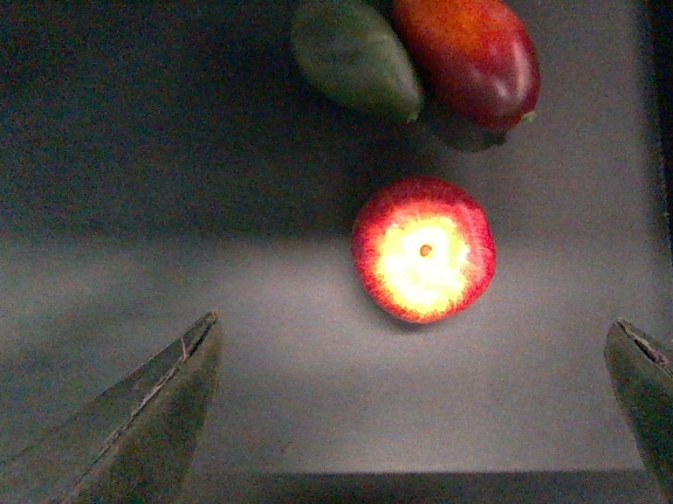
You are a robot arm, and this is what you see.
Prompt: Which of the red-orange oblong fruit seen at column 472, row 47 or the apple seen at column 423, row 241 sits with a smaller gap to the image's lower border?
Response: The apple.

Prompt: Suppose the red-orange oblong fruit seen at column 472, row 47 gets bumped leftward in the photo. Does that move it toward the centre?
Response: Yes.

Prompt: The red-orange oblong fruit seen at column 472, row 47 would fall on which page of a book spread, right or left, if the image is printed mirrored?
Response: Left.

